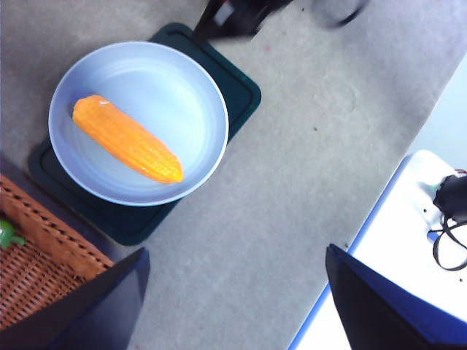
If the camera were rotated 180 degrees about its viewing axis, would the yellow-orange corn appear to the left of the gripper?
No.

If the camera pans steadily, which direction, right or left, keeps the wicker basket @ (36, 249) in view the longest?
Left.

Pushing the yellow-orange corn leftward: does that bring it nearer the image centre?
No.

